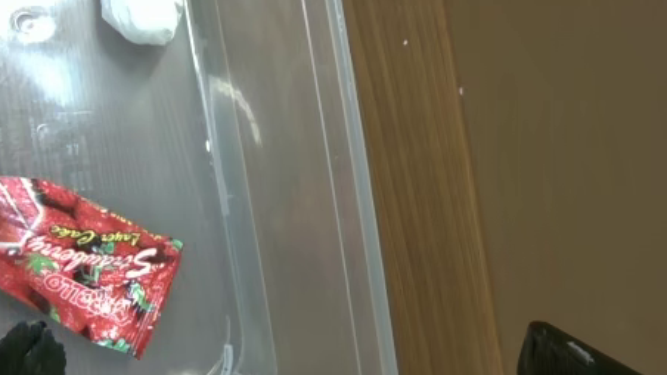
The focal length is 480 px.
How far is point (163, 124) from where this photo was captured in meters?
0.247

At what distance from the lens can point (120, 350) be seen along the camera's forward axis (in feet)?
0.666

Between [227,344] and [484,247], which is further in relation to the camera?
[484,247]

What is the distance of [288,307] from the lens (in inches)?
9.72

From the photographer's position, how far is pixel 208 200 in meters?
0.261

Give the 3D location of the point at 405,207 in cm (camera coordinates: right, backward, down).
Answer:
(5.4, -37.8, 1.5)

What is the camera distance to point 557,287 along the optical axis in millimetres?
384

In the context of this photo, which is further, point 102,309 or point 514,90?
point 514,90

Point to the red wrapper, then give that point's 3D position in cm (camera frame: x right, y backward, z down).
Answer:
[12, 244], at (-12.9, -18.1, 2.3)

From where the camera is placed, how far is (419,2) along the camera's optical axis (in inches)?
16.13

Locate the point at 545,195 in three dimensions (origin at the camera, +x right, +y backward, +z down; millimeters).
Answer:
(159, -377, 6)

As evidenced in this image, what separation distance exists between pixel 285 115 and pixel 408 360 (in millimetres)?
226

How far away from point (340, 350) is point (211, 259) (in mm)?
89

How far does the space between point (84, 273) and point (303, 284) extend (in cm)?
9.9

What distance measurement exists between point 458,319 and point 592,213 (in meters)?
0.134

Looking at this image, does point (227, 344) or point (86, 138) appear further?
point (227, 344)

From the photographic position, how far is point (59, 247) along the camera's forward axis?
0.635ft

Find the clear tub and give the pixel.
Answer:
(263, 208)

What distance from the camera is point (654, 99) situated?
31.7cm
